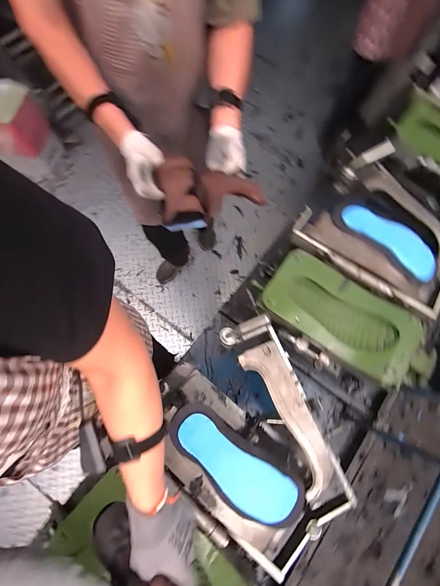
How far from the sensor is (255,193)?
0.58m

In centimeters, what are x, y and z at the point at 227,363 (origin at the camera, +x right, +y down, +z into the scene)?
(2.4, 19.5, 65.6)

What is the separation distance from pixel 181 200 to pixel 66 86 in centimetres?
31.1

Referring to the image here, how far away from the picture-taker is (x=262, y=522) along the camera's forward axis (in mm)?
381

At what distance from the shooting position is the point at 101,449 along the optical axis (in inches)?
12.77

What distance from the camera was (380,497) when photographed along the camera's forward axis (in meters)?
0.62

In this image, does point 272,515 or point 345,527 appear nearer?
point 272,515

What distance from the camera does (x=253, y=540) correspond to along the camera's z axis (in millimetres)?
389

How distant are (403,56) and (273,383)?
2.12 metres

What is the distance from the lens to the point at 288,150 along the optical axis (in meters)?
1.80

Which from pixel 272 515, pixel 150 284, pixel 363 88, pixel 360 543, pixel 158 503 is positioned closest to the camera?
pixel 158 503

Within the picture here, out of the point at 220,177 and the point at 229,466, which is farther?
the point at 220,177

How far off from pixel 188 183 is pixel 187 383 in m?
0.47

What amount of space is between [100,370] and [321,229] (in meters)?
0.58

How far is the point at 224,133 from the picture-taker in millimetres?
632

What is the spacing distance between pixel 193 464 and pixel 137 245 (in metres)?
1.31

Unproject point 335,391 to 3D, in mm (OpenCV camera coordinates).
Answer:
(299, 258, 606)

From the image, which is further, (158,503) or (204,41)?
(204,41)

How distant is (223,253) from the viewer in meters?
1.52

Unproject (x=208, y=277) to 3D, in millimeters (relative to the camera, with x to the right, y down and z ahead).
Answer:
(-57, -70, 1473)

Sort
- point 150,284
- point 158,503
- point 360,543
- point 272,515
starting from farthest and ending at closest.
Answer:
point 150,284, point 360,543, point 272,515, point 158,503

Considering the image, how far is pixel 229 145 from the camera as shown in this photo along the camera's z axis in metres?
0.62

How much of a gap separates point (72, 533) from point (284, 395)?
0.43m
